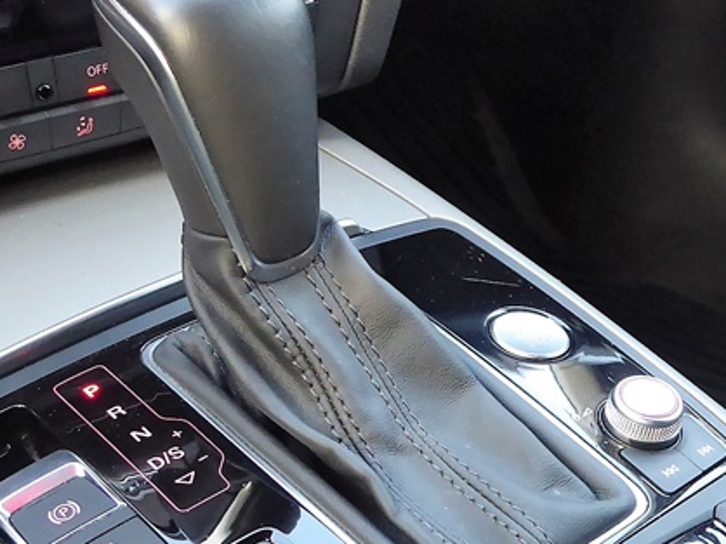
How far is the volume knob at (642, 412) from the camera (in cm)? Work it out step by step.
Endpoints: (601, 412), (684, 412)
True size ≈ 2.8 cm
Apparent size = 684 - 601 = 83 px
Focal length ≈ 1280 px
Distance = focal length × true size / apparent size = 1280 × 2.8 / 83 = 43.2 cm
